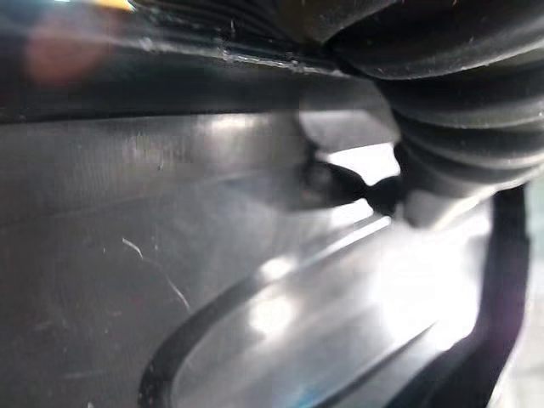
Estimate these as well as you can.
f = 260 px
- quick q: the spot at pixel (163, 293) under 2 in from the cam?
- No.
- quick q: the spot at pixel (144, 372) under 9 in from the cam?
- Yes.
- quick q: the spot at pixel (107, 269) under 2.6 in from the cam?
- No.
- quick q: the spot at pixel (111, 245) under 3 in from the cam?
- No.
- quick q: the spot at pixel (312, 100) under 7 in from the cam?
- Yes.
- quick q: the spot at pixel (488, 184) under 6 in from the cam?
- Yes.
